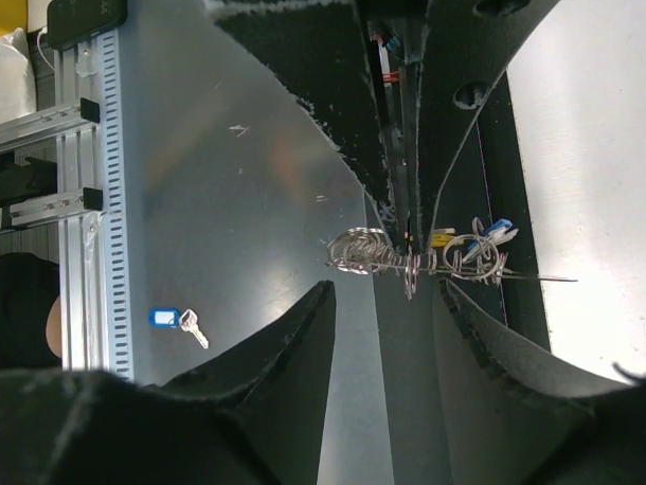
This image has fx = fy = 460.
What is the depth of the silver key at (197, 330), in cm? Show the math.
Real span ≈ 4.6 cm
Endpoints: (181, 314), (207, 340)
Span in the image = √((207 − 181)² + (340 − 314)²) = 37 px
Depth = focal length × real span ÷ span in the image = 460 × 4.6 ÷ 37 = 57.2 cm
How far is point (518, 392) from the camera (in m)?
0.064
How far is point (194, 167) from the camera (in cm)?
57.0
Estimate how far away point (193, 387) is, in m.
0.068
